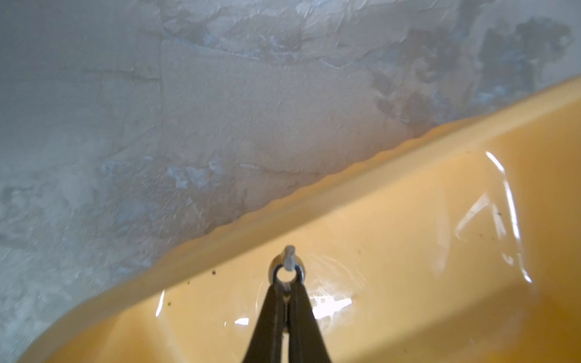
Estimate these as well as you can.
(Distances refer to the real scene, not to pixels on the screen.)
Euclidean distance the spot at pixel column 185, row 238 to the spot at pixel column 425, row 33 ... 16.1 cm
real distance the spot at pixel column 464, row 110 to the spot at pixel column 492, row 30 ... 4.2 cm
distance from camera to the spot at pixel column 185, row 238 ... 11.8 cm
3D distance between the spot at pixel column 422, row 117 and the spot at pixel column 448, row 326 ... 11.8 cm
